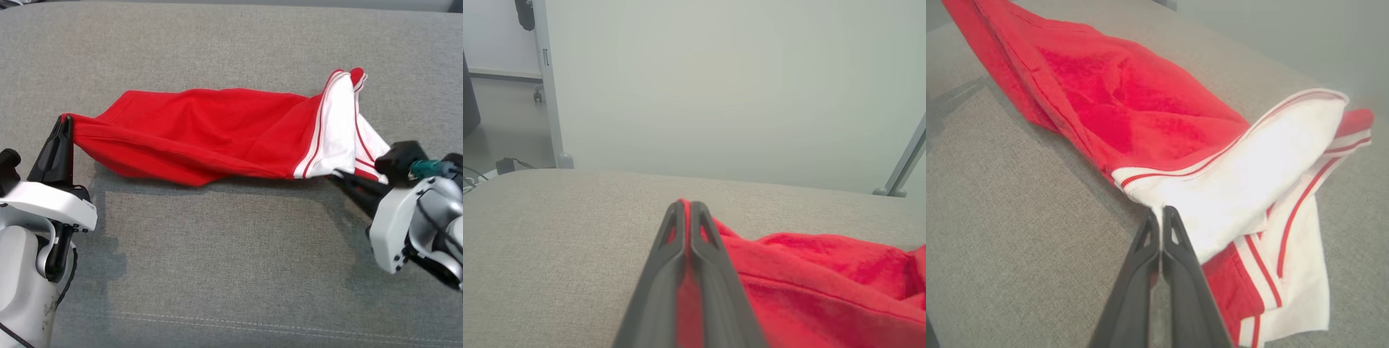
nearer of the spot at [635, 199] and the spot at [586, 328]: the spot at [586, 328]
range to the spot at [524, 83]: 2111 millimetres
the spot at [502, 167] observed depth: 955 millimetres
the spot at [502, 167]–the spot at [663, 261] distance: 1128 millimetres
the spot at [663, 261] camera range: 75 millimetres
